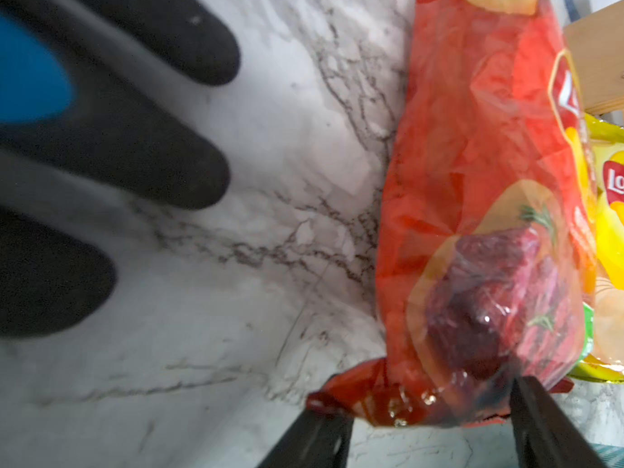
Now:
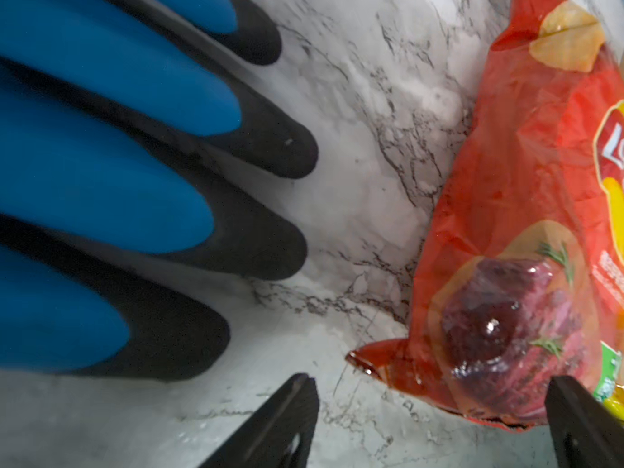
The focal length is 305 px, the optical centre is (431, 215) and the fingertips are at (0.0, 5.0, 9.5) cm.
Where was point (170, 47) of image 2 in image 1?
out of view
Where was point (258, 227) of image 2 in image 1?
[152, 120]
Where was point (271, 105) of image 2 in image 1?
out of view
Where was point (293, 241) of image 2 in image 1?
[210, 154]
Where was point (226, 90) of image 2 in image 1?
out of view
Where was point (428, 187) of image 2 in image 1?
[380, 130]
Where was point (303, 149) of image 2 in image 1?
[218, 39]
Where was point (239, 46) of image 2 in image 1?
out of view
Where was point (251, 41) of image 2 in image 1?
out of view
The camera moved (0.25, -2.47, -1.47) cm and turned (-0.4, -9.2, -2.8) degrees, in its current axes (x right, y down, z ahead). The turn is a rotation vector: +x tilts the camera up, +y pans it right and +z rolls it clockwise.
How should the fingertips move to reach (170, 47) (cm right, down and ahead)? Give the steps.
Same point in image 1: out of view, so can't triangulate
Depth ≈ 7.6 cm
Right of the camera ≈ -6.5 cm
Down from the camera ≈ -3.9 cm
From the fingertips = (right, down, depth) - fingertips = (-6.5, -3.9, 7.6) - (0.0, 5.0, 9.5) = (-6.5, -8.9, -1.9) cm
Would the fingertips close on that exact spot? no
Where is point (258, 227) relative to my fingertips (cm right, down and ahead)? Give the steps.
Same point in image 1: (152, 120)
Lens distortion: small
With the camera's turn undone = (152, 120) rotated by (0.4, 9.2, 2.8) degrees = (235, 118)
Disparity in y = 118 - 227 = -109 px
Pixels from centre = 118 - 215 = -97 px
Depth = (focal length × move down - pixels from centre × move ahead) / disparity = (305 × (-2.47) - (-97) × (-1.47)) / (-109) = (-753.35 - 142.59) / (-109) = -895.94 / (-109) = 8.2 cm
Right of the camera = (x - centre x) × depth / focal length = (258 - 431) × 8.2 / 305 = -4.7 cm
Down from the camera = (y - centre y) × depth / focal length = (227 - 215) × 8.2 / 305 = 0.3 cm
From the fingertips = (right, down, depth) - fingertips = (-4.7, 0.3, 8.2) - (0.0, 5.0, 9.5) = (-4.7, -4.7, -1.3) cm
Would the fingertips close on that exact spot? no
